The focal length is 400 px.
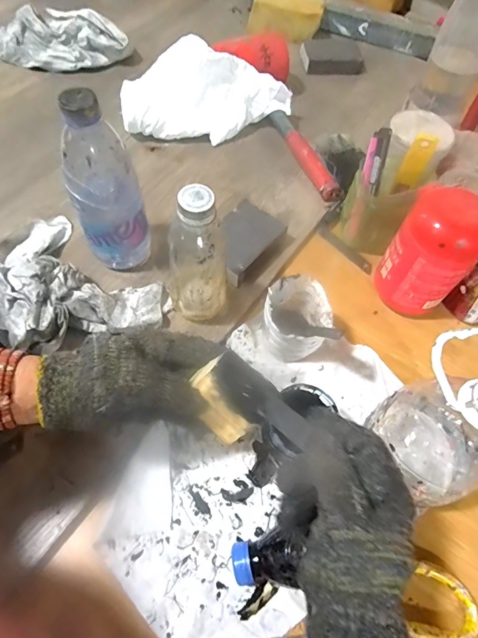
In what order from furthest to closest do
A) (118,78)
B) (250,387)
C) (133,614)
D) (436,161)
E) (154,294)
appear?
(118,78) > (436,161) > (154,294) > (133,614) > (250,387)

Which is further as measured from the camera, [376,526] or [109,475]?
[109,475]

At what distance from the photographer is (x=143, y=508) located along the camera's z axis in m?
0.362

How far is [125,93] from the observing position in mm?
606

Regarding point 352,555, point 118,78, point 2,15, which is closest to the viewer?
point 352,555

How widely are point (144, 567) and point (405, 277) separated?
0.377 metres

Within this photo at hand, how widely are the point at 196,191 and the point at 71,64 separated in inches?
20.47

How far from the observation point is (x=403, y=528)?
225 mm

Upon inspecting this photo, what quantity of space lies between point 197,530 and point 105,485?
0.309 feet

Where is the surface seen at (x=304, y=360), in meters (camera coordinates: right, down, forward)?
(0.072, 0.046, 0.435)

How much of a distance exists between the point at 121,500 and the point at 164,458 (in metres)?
0.051

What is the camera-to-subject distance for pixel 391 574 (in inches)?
8.44

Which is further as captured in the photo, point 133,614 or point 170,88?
point 170,88

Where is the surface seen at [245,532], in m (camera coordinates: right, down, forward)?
(0.006, 0.191, 0.356)

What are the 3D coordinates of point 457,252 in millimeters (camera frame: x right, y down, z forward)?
(211, -64, 382)

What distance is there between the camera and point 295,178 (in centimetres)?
57.2

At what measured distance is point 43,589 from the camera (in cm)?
32.0

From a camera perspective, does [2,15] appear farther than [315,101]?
Yes

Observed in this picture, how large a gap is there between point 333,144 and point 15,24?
1.889 ft

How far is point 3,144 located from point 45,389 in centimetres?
47.0

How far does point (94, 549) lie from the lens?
342 millimetres

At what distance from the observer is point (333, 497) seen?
0.235m

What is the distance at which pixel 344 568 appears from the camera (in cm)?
21.3
